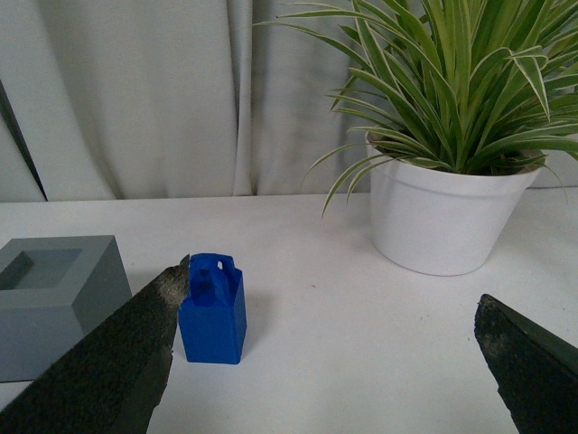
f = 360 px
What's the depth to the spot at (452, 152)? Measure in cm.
38.1 cm.

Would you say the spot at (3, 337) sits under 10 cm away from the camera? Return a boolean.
False

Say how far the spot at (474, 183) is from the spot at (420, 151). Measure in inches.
2.6 in.

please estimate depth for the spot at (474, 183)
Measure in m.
0.318 m.

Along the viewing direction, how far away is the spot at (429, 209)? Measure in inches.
13.9 in.

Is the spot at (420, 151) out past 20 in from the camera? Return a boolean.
False

